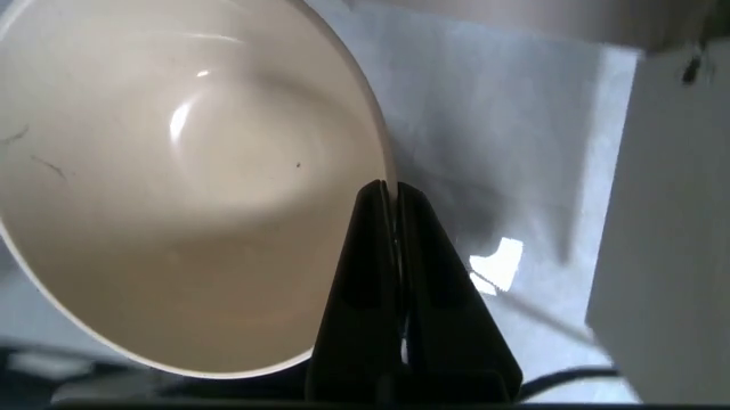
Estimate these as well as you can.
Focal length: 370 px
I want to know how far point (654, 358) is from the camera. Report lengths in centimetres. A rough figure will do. ~43 centimeters.
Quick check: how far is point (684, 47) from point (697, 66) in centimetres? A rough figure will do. ~4 centimeters.
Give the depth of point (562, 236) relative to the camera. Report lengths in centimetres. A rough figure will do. ~69 centimeters.
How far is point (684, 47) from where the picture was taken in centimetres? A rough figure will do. ~42 centimeters.
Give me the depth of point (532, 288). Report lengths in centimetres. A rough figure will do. ~75 centimeters.
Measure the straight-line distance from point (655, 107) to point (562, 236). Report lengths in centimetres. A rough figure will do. ~29 centimeters.
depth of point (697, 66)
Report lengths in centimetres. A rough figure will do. ~40 centimeters.
